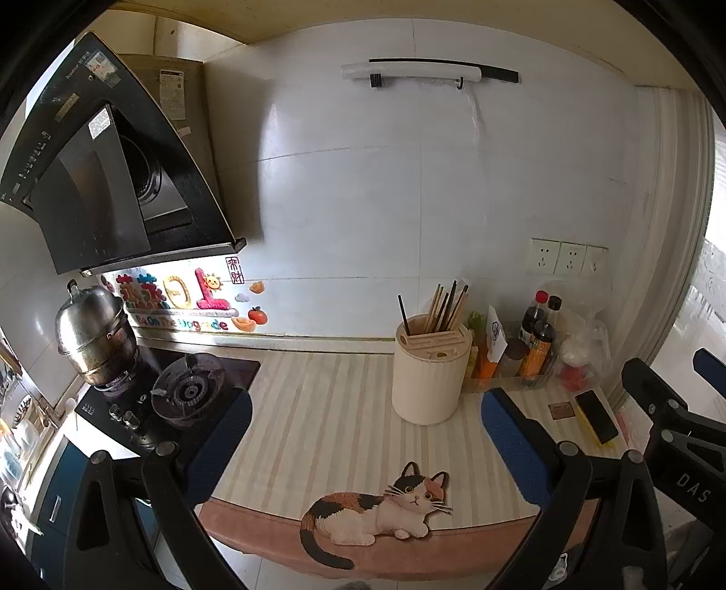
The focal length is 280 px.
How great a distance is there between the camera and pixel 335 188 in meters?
0.526

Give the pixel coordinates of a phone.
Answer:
(597,415)

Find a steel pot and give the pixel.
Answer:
(93,331)

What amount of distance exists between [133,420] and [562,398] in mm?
1072

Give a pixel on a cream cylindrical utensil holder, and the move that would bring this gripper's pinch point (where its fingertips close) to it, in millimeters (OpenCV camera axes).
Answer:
(429,372), offset (113, 82, 316)

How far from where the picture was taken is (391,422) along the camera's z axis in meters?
0.547

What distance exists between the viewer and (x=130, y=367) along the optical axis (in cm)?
63.1

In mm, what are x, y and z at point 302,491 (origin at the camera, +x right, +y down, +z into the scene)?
(-107, 344, 420)

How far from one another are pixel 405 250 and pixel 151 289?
2.567 feet

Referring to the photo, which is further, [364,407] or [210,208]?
[364,407]

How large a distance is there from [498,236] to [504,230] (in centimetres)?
1.9

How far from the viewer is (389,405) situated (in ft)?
1.926

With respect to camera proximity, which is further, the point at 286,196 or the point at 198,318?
the point at 198,318

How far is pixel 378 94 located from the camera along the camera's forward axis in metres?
0.405

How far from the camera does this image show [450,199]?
0.511 m

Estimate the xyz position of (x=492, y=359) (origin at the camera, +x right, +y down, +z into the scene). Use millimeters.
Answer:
(280, 122, 546)

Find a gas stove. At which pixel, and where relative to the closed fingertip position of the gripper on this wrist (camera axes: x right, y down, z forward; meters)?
(182, 390), offset (-0.467, 0.196, 0.466)

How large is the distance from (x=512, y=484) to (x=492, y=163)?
608mm

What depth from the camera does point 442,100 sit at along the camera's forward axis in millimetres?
398

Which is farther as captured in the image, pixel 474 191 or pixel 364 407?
pixel 364 407

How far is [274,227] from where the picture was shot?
58.3 cm
